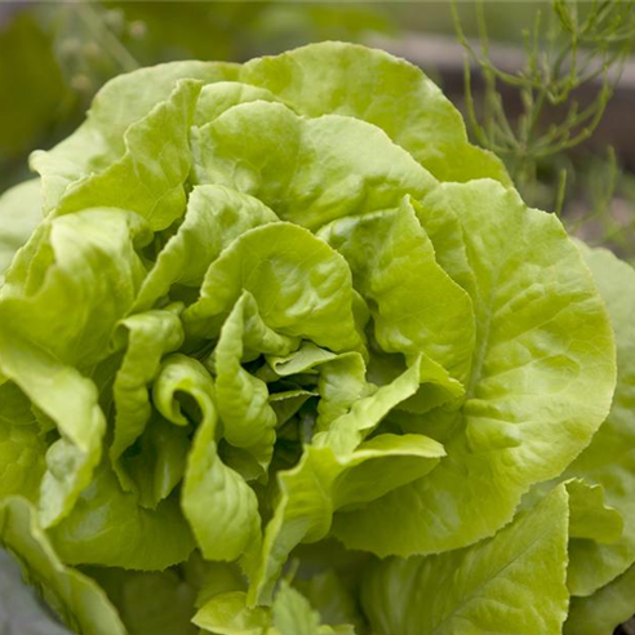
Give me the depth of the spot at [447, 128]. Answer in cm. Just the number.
57.8

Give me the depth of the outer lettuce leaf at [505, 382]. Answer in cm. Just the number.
55.7

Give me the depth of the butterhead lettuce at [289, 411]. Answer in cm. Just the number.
54.2

